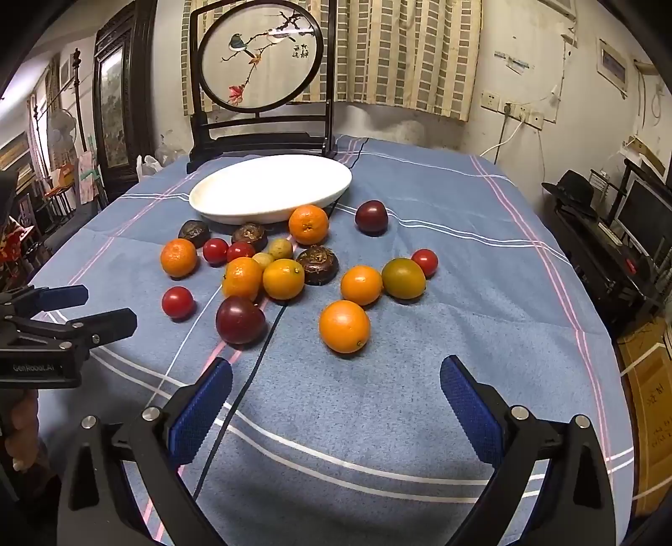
> Measure the surface at x=139, y=350 to the surface at x=518, y=450, straight line.
1. 62.3 cm
2. 17.3 cm
3. 26.5 cm
4. 40.7 cm
3.
> Measure the surface at x=497, y=260 to the surface at x=345, y=208, straight line.
1. 22.3 cm
2. 75.7 cm
3. 41.1 cm
1.
> Measure the surface at x=478, y=102 to the surface at x=359, y=472, straight line.
1. 132.0 cm
2. 197.5 cm
1.
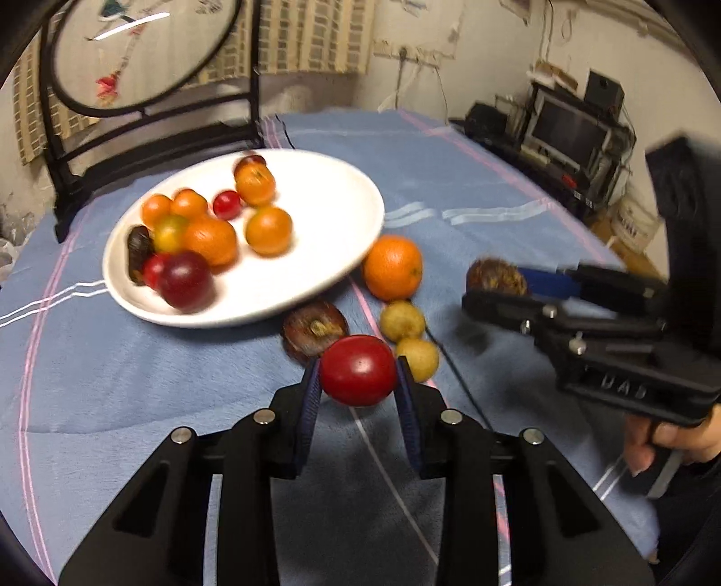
> Measure the surface at x=549, y=223 to the surface at x=248, y=135, straight line.
1. 9.2 cm
2. 45.6 cm
3. 15.7 cm
4. 26.8 cm
2.
> Measure the surface at x=420, y=98 to the surface at x=305, y=146, straight line.
1. 699.0 cm
2. 96.7 cm
3. 187.0 cm
4. 361.6 cm
2.
> Measure the surface at x=237, y=174 to the surface at x=557, y=260, straight line.
1. 36.5 cm
2. 64.7 cm
1.
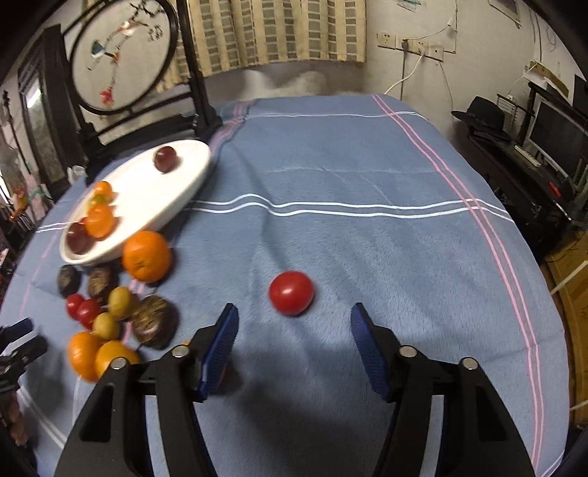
> Measure the surface at x=132, y=328 to the surface at x=226, y=274, straight line.
1. 20.5 cm
2. 13.6 cm
3. 9.0 cm
3.
> Measure the surface at x=375, y=162 to the surface at x=472, y=192, straight line.
1. 13.1 cm
2. 25.2 cm
1.
> Measure the surface at x=210, y=351 to the surface at x=210, y=218, straight line.
1. 29.9 cm
2. 91.6 cm
3. 52.4 cm
4. 17.1 cm
4.
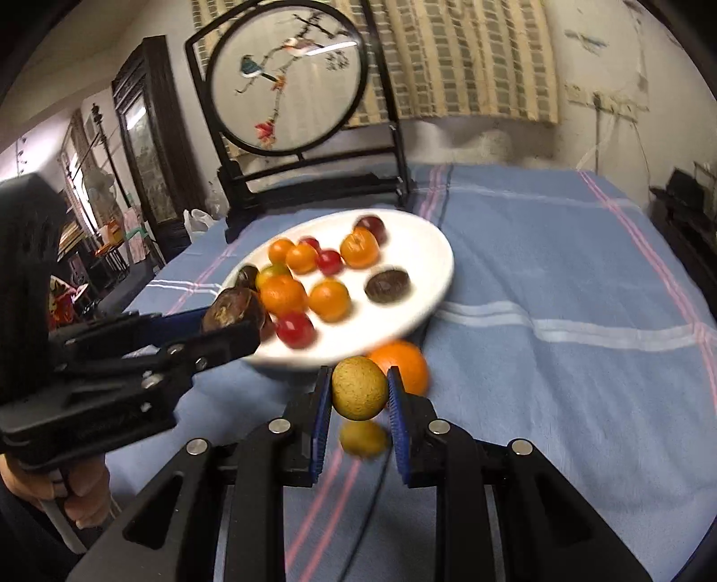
> Measure the surface at x=208, y=380 to the surface at x=379, y=259, straight line.
1. 15.6 cm
2. 22.7 cm
2.
> Measure the surface at x=559, y=430 to the surface at x=565, y=371, straight line.
1. 1.3 cm
2. 2.6 cm
3. 5.1 cm
3.
> Measure the surface at x=480, y=186 to the surface at x=367, y=94, straight line.
1. 211.5 cm
2. 31.0 cm
3. 111.6 cm
4. 58.8 cm
4.
